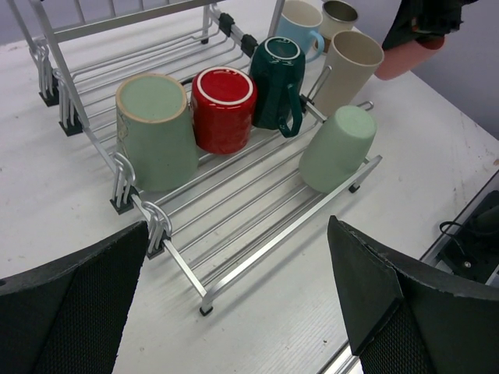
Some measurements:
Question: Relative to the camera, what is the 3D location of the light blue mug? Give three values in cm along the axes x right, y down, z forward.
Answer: (10.3, -32.8, 57.0)

